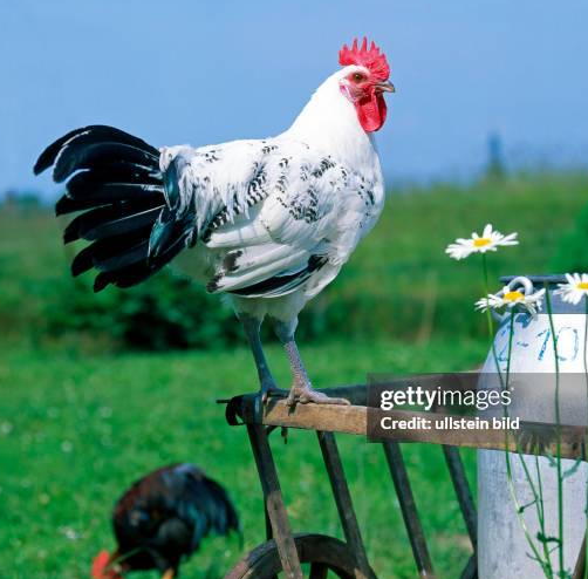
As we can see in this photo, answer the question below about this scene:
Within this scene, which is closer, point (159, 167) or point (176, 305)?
point (159, 167)

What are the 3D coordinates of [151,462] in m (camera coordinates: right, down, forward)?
(-0.95, 1.16, 6.73)

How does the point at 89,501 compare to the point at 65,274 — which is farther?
the point at 65,274

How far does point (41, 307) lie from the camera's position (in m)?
11.6

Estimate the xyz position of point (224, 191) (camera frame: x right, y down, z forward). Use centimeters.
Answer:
(-18, -25, 254)

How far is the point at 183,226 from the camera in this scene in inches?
99.1

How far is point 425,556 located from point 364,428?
0.79 m

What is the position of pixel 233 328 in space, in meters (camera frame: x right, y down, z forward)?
(-0.70, 0.46, 11.71)

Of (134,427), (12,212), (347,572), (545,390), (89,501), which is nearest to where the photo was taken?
(545,390)

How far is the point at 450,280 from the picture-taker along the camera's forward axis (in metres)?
12.2

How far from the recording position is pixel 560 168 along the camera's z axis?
55.0 ft

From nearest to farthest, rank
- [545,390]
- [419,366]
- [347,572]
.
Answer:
1. [545,390]
2. [347,572]
3. [419,366]

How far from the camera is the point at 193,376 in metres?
9.50

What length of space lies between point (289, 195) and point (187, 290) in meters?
8.73

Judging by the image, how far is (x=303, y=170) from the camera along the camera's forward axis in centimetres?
257

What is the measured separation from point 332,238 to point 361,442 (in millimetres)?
4009

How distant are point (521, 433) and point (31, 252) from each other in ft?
41.7

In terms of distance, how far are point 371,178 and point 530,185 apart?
14043mm

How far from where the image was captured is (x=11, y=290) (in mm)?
12130

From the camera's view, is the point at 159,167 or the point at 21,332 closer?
the point at 159,167

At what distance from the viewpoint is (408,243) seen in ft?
46.2

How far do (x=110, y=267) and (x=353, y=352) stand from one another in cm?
819

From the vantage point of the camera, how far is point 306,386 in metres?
2.53
